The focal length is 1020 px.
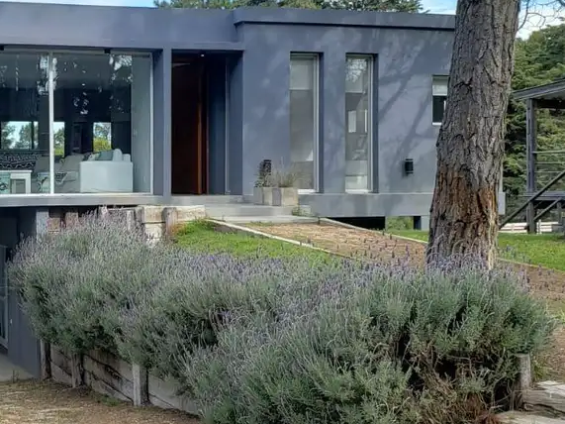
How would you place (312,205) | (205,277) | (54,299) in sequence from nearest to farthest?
(205,277), (54,299), (312,205)

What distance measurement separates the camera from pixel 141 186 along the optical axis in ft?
50.0

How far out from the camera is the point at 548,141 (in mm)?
35847

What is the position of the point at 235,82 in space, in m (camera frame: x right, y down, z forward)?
(-0.78, -2.16, 17.04)

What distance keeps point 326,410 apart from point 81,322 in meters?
4.72

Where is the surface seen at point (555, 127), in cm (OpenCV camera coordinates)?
(975, -303, 3689)

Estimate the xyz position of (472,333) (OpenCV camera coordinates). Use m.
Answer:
(1.23, 0.78, 6.68)

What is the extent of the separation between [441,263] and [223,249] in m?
4.47

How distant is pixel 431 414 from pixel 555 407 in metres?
0.91

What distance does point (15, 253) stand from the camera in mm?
14357

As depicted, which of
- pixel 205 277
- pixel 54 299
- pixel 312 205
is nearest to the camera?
pixel 205 277

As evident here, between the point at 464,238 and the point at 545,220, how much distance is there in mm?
19115

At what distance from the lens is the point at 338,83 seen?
17.5 metres

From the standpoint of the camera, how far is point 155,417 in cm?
850

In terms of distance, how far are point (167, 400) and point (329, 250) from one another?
152 inches

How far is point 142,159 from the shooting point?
50.3 ft

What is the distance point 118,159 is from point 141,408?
21.8 feet

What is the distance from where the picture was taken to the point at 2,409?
395 inches

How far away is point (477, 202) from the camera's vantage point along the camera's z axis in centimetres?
912

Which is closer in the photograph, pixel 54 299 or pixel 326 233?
pixel 54 299

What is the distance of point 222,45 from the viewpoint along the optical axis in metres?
16.5

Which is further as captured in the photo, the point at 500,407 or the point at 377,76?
the point at 377,76

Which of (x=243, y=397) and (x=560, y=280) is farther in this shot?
(x=560, y=280)
